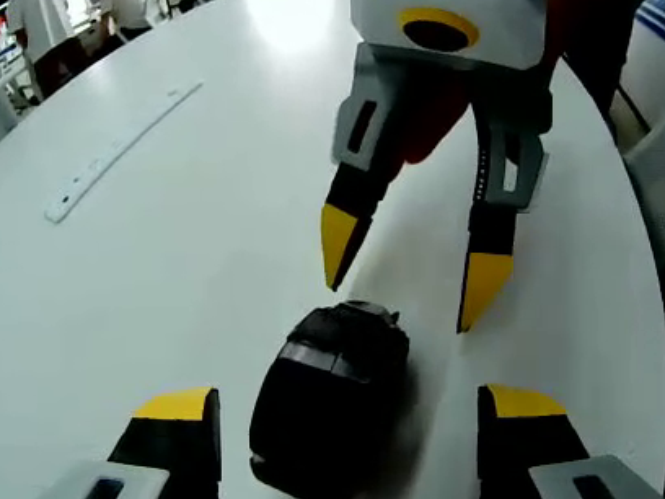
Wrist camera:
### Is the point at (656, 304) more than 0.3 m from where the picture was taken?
No.

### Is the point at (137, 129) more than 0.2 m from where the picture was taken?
Yes.

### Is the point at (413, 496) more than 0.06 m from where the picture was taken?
Yes.

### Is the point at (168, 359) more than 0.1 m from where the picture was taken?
Yes.

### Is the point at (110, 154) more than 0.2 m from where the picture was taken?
Yes.

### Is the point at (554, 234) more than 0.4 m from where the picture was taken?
No.

